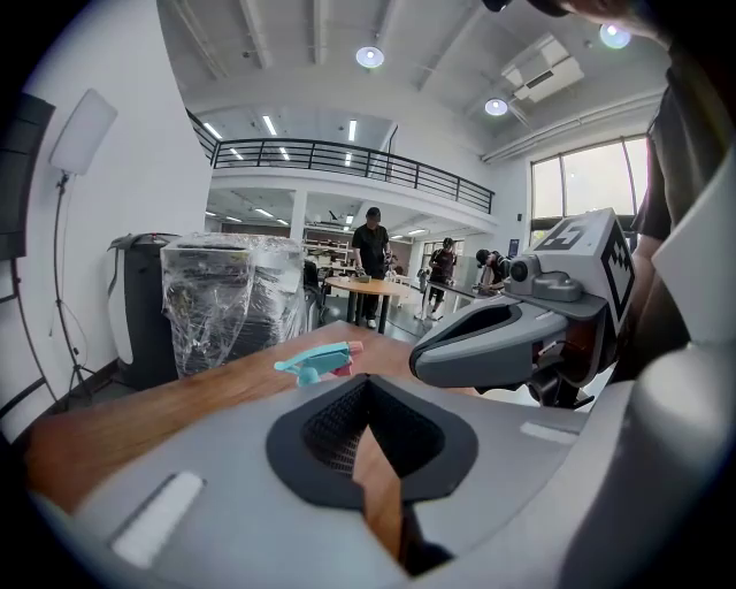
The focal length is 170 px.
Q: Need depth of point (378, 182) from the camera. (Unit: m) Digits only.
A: 3.33
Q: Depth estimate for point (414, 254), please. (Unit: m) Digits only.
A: 5.45
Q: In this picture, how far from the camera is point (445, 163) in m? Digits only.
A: 3.58
